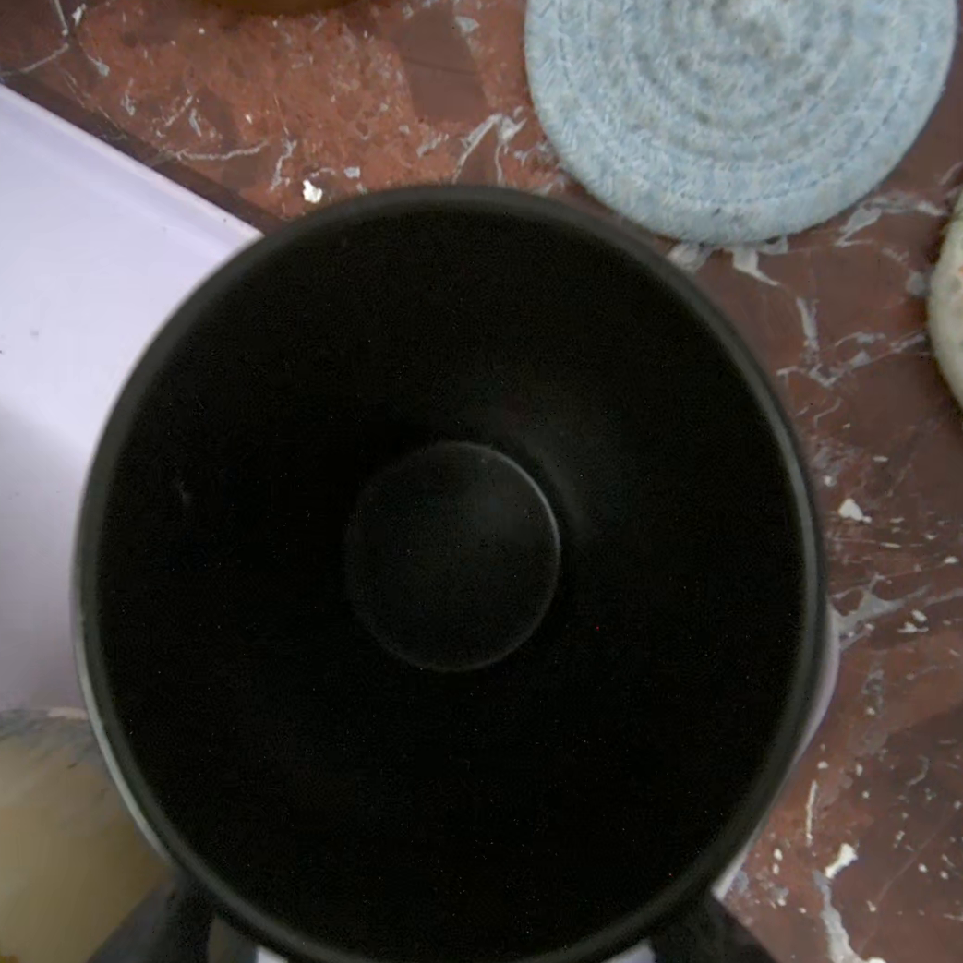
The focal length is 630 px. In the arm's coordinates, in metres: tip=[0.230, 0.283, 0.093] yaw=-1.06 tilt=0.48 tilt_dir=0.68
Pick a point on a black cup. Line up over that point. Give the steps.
Black cup: at (450, 556)
Where the gripper would land: (412, 895)
Offset right in the image ≈ 0.003 m
Offset up in the image ≈ 0.046 m
Image right, in the arm's axes = (cos(yaw), sin(yaw)) = (cos(-1.06), sin(-1.06)) = (0.489, -0.872)
Image up, in the arm's axes = (-sin(yaw), cos(yaw)) = (0.872, 0.489)
Move = offset right * image right + offset up * image up = 0.003 * (0.489, -0.872) + 0.046 * (0.872, 0.489) = (0.042, 0.020) m
New position = tip + move = (0.230, 0.283) + (0.042, 0.020) = (0.272, 0.303) m
Length of the move = sqrt(0.042^2 + 0.020^2) = 0.047 m
Already lined up (within 0.02 m)? 0.047 >= 0.02, so no
